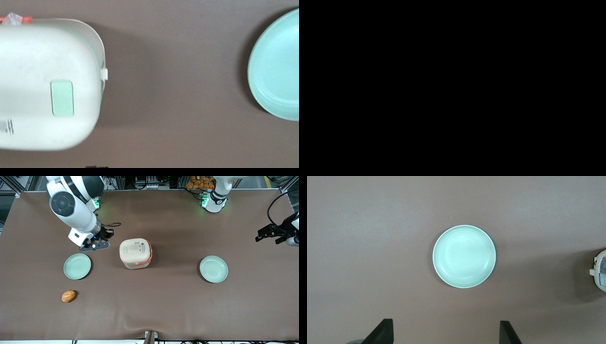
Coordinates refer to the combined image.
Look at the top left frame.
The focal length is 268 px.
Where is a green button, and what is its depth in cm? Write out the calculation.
Location: (61, 99)
Edge pixels: (51, 99), (73, 99)
Size in the image = 73 - 51 = 22 px
True size ≈ 2.6 cm
Distance = focal length · true size / size in the image = 268 · 2.6 / 22 = 31.7 cm
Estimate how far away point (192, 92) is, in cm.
48.9
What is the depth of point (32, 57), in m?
0.30
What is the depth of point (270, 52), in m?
0.45
